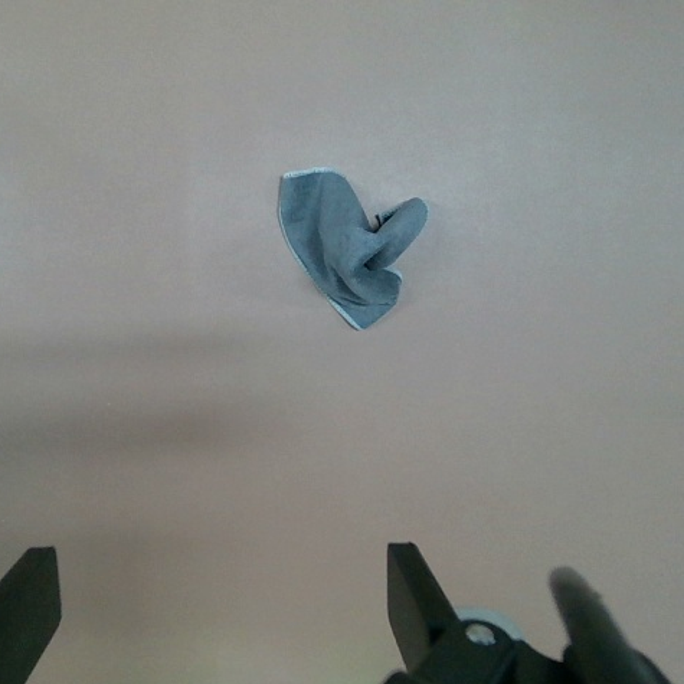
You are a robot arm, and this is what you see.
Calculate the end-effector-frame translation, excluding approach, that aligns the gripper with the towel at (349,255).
3.8 in to the right, then 4.1 in up
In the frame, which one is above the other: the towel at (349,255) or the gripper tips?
the towel at (349,255)
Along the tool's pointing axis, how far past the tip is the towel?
~14.5 in
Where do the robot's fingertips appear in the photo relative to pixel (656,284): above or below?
below
